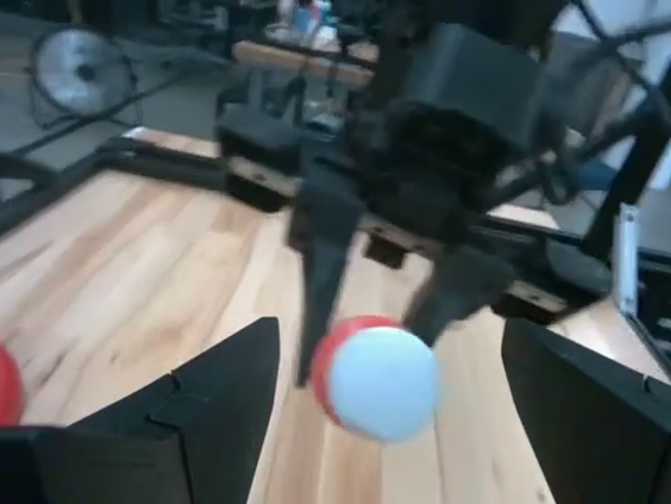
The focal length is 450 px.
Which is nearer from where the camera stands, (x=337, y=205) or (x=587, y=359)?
(x=587, y=359)

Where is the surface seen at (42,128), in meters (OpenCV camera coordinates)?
(-1.807, -0.765, 2.876)

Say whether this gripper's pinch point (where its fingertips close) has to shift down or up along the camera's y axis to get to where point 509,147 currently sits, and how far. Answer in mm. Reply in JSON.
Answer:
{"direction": "up", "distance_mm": 58}

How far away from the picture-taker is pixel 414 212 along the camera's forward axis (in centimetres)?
20.1

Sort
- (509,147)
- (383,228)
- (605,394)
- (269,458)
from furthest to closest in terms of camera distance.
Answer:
(269,458) > (383,228) > (509,147) > (605,394)

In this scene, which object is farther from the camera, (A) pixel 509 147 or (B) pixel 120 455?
(A) pixel 509 147

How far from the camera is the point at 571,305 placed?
20.4 centimetres

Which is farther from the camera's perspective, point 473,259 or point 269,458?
point 269,458

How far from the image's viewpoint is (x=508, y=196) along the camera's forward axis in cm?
62.1

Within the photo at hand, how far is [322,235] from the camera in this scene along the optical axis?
0.608 ft

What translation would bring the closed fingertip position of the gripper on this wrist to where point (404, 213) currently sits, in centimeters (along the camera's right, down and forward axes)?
(1.5, -3.7, 9.4)

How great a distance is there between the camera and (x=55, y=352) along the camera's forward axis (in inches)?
14.44

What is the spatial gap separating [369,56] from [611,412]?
1.973 metres

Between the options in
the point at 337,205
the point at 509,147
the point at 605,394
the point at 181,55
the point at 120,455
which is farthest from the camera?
the point at 181,55

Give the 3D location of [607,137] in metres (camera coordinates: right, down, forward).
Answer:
(0.355, -0.149, 0.569)

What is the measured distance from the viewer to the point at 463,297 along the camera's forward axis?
7.33 inches

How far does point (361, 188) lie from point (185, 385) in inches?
5.65

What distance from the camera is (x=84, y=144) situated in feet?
9.097

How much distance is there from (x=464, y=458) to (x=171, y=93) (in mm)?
4059

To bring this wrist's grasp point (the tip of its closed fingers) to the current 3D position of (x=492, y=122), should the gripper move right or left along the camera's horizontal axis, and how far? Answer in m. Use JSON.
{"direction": "right", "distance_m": 0.039}

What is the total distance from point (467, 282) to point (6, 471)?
16.9 cm

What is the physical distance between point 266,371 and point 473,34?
13.6 cm

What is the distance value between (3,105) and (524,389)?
384.0 cm

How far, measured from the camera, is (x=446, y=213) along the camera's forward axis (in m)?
0.200

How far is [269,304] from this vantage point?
463 millimetres

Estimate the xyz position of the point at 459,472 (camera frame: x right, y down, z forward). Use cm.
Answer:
(9.3, 16.5, 33.1)

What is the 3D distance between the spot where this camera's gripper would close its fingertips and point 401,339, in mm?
2
